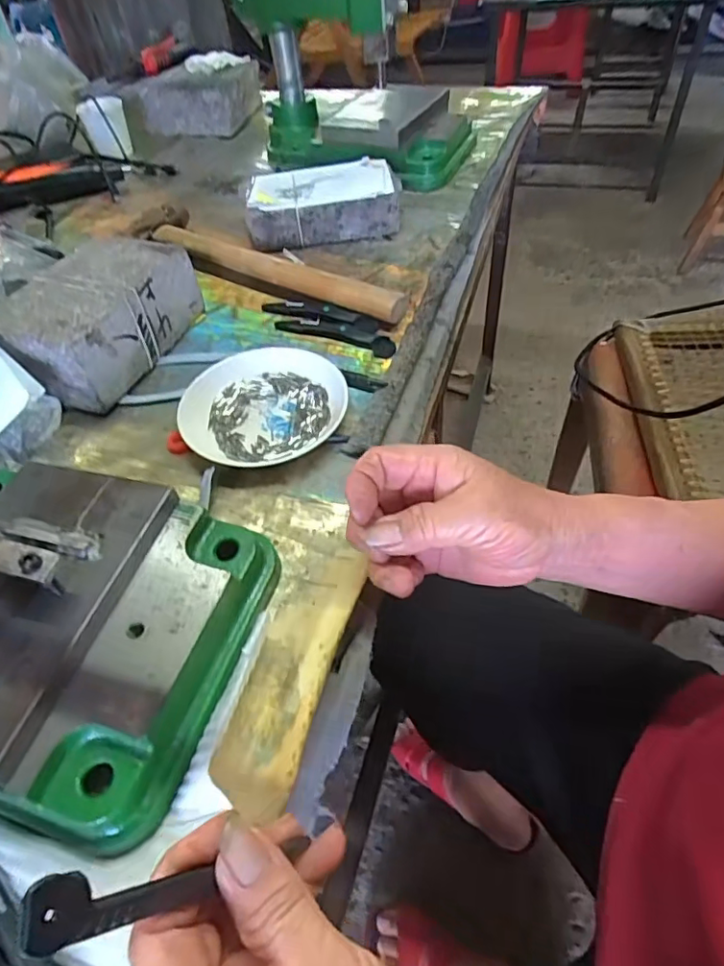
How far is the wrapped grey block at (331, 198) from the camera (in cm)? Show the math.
Opposite edges: (244, 214), (399, 195)
Physical size: about 16.0 cm
Size in pixels = sqrt((399 - 244)^2 + (214 - 195)^2) = 156 px
Focal length: about 550 px
Distance from the camera = focal length * physical size / size in pixels = 550 * 16.0 / 156 = 56.4 cm
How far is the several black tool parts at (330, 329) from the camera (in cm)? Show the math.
Opposite edges: (261, 306), (395, 343)
Physical size: about 11.7 cm
Size in pixels = sqrt((395 - 261)^2 + (343 - 306)^2) = 139 px
Distance from the camera = focal length * physical size / size in pixels = 550 * 11.7 / 139 = 46.3 cm
